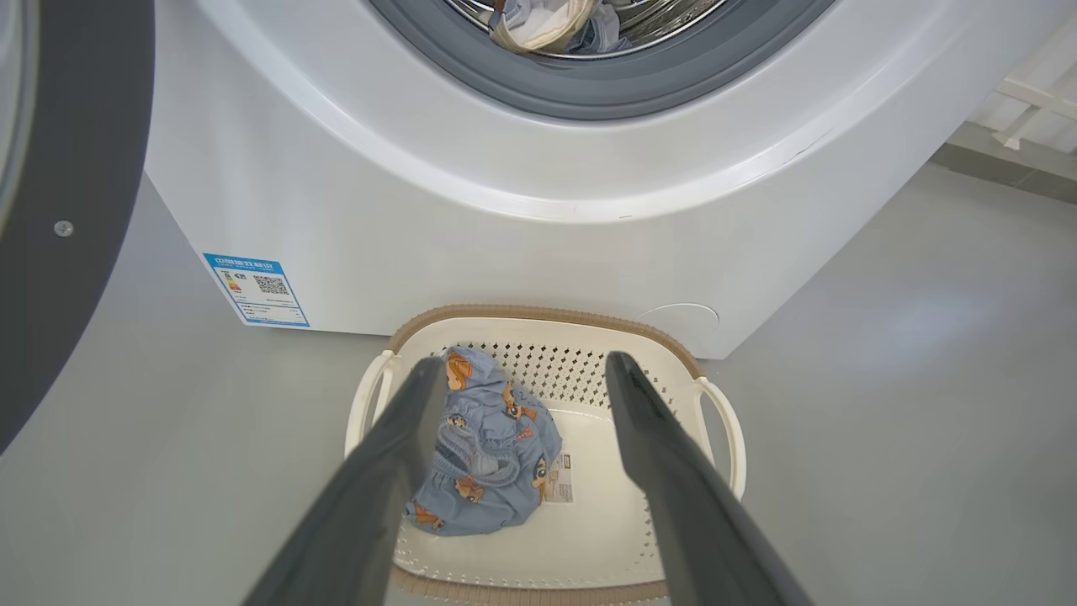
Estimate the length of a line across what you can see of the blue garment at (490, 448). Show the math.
Actual size ≈ 14.8 cm
Edges: (470, 535), (508, 374)
Size in pixels = √((508 − 470)² + (535 − 374)²) = 165 px
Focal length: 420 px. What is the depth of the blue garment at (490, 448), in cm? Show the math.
Distance from the camera = focal length × actual size ÷ size in pixels = 420 × 14.8 ÷ 165 = 37.7 cm
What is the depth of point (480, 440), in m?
0.375
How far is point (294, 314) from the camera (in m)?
0.422
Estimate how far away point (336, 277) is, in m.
0.377
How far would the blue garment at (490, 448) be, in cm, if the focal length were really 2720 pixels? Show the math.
Distance from the camera = focal length × actual size ÷ size in pixels = 2720 × 14.8 ÷ 165 = 244.0 cm
